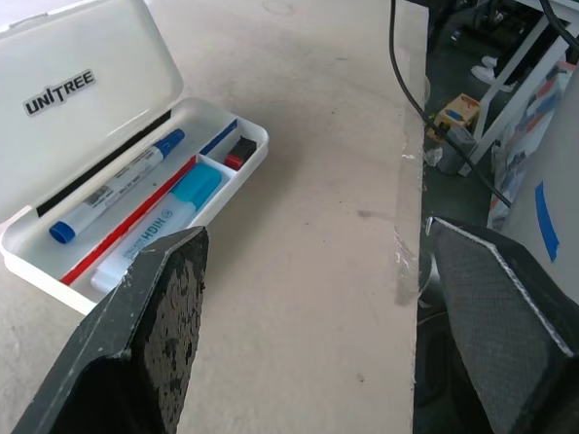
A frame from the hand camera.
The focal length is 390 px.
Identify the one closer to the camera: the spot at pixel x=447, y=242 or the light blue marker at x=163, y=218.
the spot at pixel x=447, y=242

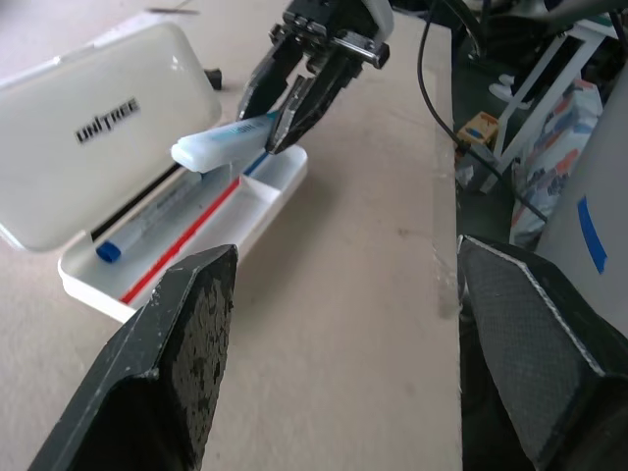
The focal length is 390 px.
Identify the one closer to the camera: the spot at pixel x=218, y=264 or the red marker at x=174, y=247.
the spot at pixel x=218, y=264

